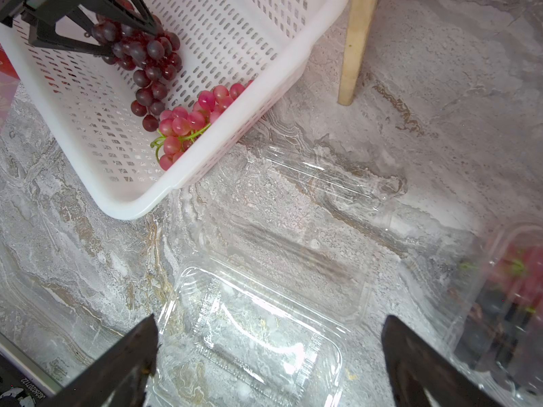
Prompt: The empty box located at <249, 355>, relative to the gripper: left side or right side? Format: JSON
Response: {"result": "left"}

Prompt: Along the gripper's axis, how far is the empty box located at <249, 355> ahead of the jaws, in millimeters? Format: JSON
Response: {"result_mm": 96}

